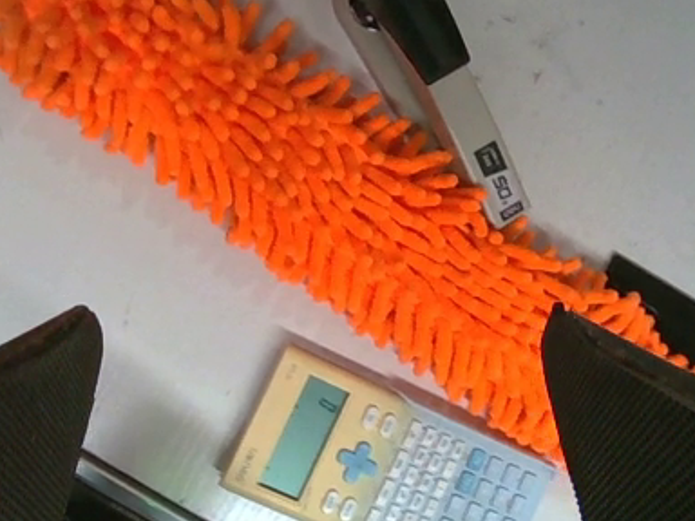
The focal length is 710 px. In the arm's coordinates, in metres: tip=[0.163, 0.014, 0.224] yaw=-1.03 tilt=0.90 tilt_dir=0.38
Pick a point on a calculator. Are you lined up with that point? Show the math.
Calculator: at (350, 456)
Going straight down, the gripper lands at: (237, 278)
Gap right in the picture ≈ 0.055 m
Gap up in the picture ≈ -0.089 m
Picture right, in the arm's axes = (cos(yaw), sin(yaw)) = (cos(-1.03), sin(-1.03)) = (0.515, -0.857)
Picture up, in the arm's axes = (-sin(yaw), cos(yaw)) = (0.857, 0.515)
Move = gap right * picture right + gap up * picture up = 0.055 * (0.515, -0.857) + (-0.089) * (0.857, 0.515) = (-0.048, -0.093) m
Goal = tip + move = (0.163, 0.014) + (-0.048, -0.093) = (0.115, -0.079) m
Length of the move = sqrt((-0.048)^2 + (-0.093)^2) = 0.105 m
Lined up (within 0.02 m)? 0.105 >= 0.02, so no
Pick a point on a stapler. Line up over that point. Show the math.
Stapler: at (393, 13)
Going straight down, the gripper lands at: (237, 278)
Gap right in the picture ≈ 0.065 m
Gap up in the picture ≈ 0.121 m
Picture right, in the arm's axes = (cos(yaw), sin(yaw)) = (cos(-1.03), sin(-1.03)) = (0.515, -0.857)
Picture up, in the arm's axes = (-sin(yaw), cos(yaw)) = (0.857, 0.515)
Move = gap right * picture right + gap up * picture up = 0.065 * (0.515, -0.857) + 0.121 * (0.857, 0.515) = (0.137, 0.007) m
Goal = tip + move = (0.163, 0.014) + (0.137, 0.007) = (0.300, 0.021) m
Length of the move = sqrt(0.137^2 + 0.007^2) = 0.137 m
Lined up before moving (within 0.02 m)? 0.137 >= 0.02, so no
